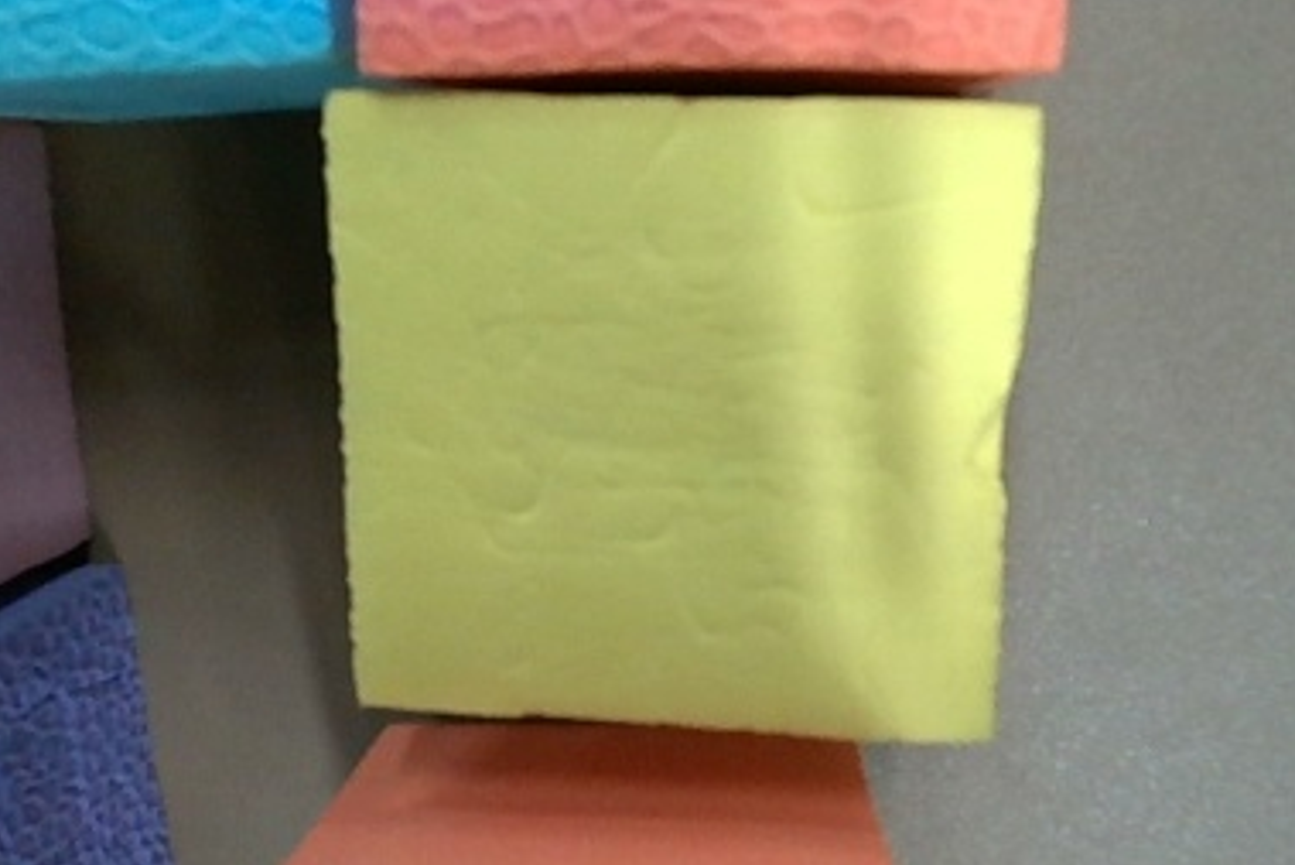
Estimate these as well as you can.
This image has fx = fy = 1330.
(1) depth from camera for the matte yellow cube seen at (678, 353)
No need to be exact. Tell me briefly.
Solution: Looks like 12 cm.
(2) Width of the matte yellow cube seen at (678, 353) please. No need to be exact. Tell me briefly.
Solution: I'd estimate 6 cm.
